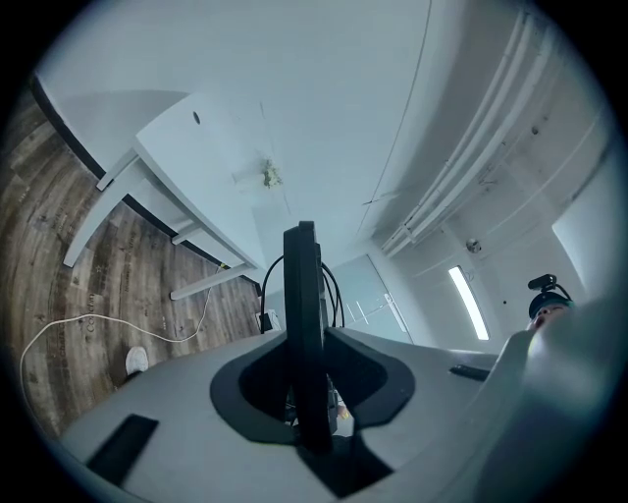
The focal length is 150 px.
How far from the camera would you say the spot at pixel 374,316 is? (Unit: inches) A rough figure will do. about 105in
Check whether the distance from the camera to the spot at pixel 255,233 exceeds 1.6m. nope
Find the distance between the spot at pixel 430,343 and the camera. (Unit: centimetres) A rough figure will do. about 228cm
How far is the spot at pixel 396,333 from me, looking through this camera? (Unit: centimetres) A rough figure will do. about 248cm
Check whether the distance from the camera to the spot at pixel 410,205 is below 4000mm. yep
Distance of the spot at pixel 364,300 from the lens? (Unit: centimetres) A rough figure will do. about 281cm
